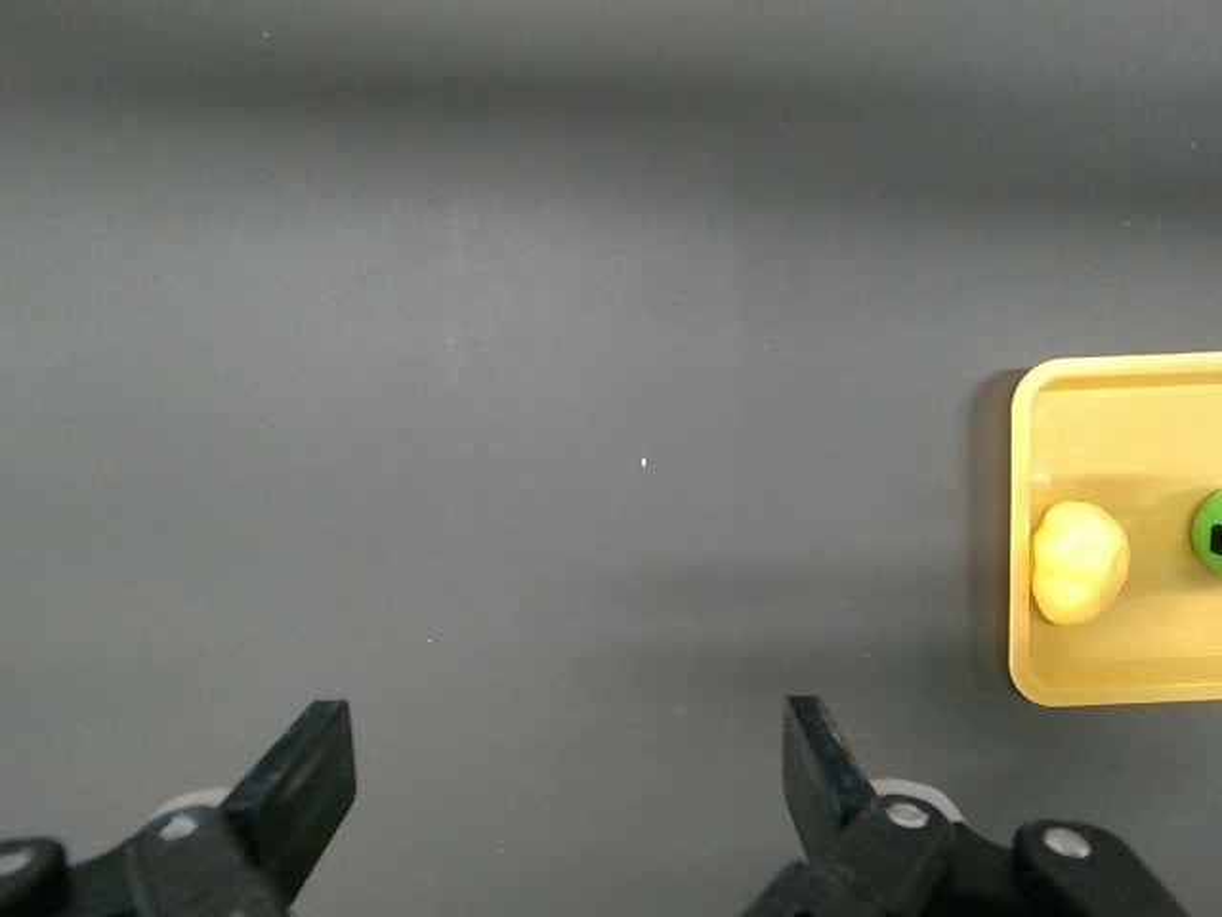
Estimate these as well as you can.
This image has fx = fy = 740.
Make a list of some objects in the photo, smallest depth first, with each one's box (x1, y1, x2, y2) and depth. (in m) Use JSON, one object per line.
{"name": "yellow toy lemon", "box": [1031, 501, 1130, 625], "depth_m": 0.526}
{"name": "yellow plastic tray", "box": [1010, 353, 1222, 707], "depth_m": 0.568}

